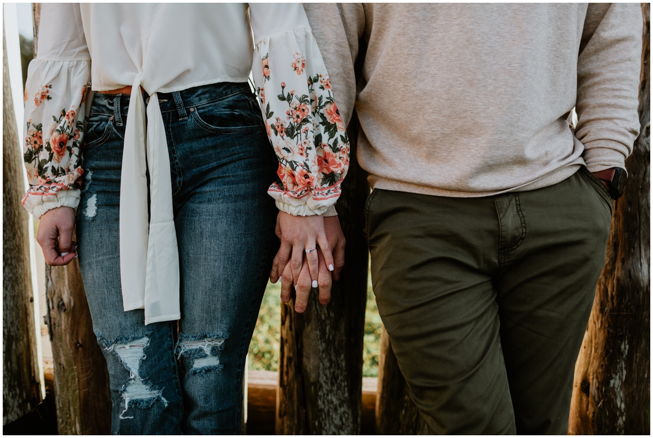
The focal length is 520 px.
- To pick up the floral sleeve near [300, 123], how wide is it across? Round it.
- Around 15 centimeters
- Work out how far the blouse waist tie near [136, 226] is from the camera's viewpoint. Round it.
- Around 105 centimeters
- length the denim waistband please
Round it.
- Around 32 centimeters
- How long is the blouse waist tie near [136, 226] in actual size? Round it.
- Around 50 centimeters
